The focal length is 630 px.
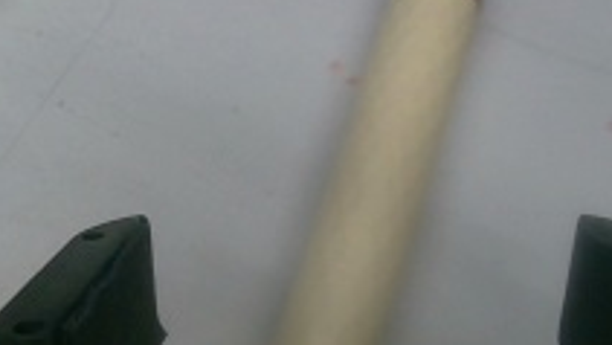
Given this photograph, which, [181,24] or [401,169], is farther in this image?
[181,24]

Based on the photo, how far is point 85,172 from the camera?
14.7cm

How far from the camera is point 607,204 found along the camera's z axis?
0.15 meters

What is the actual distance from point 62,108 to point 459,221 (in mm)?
99

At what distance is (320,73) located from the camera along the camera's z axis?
0.547 ft

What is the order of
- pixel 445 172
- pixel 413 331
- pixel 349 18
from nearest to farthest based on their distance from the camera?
1. pixel 413 331
2. pixel 445 172
3. pixel 349 18

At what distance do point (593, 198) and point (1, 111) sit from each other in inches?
5.72

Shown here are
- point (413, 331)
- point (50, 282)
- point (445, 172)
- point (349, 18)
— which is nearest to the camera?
point (50, 282)

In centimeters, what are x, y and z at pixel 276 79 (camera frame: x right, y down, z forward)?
(-0.7, -2.3, 16.5)

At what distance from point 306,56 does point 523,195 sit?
66 mm

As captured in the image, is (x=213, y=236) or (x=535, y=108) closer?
(x=213, y=236)

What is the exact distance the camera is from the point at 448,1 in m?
0.16

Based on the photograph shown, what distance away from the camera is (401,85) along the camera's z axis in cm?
15.3

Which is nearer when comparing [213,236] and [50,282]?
[50,282]

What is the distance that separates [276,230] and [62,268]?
0.07m

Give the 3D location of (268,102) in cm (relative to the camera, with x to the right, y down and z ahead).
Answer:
(-0.9, -1.7, 16.1)

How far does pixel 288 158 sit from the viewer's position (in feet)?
0.50

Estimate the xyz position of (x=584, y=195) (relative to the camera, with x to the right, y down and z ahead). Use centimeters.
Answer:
(6.9, 0.6, 15.6)

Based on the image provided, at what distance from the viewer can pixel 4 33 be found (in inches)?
6.44

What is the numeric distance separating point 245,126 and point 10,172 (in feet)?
0.18

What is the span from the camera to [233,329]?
0.13 metres

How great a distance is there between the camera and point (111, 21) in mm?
169

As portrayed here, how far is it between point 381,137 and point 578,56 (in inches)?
2.75
